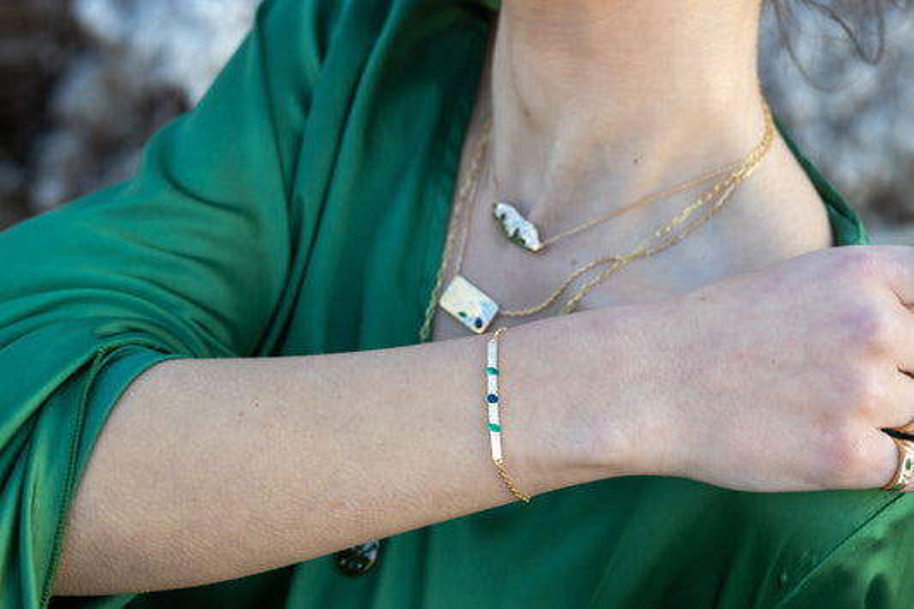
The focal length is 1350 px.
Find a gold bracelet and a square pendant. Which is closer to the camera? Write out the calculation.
Gold bracelet: at (496, 416), depth ≈ 44.4 cm
Square pendant: at (469, 304), depth ≈ 55.3 cm
Depths: 44.4 < 55.3
Answer: gold bracelet
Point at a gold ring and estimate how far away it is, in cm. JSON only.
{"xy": [902, 467], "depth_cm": 42.3}
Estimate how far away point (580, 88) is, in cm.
53.7
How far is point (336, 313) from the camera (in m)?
0.58
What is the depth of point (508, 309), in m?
0.55
